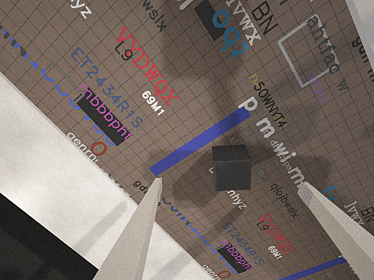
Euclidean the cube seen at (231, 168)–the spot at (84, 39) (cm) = 14.2
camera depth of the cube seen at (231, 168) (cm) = 15.3
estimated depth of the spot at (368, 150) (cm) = 17.0
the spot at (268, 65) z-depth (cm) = 14.8
